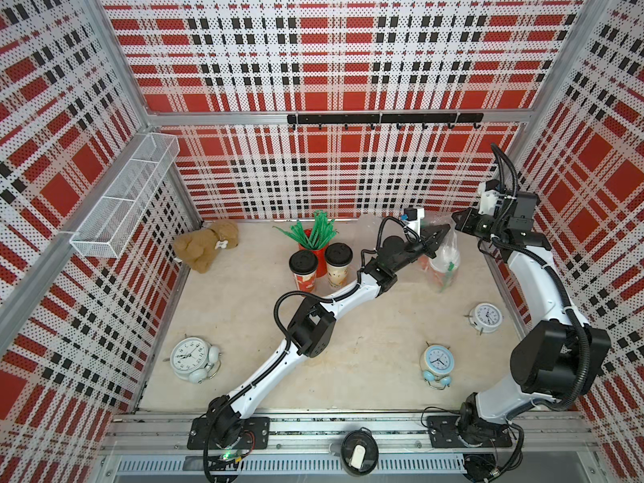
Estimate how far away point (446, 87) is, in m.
0.86
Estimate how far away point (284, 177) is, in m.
1.12
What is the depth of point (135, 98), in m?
0.84
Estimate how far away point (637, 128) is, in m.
0.63
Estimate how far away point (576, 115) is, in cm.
77.9
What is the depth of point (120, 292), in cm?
81.4
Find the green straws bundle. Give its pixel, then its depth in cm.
(323, 229), 97.4 cm
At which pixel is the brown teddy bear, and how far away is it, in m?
(199, 248), 0.993 m
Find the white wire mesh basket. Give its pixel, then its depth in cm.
(110, 225), 70.9 cm
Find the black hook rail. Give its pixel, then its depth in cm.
(339, 118), 89.9 cm
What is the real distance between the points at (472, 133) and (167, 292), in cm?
118.4
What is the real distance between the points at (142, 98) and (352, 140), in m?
0.65
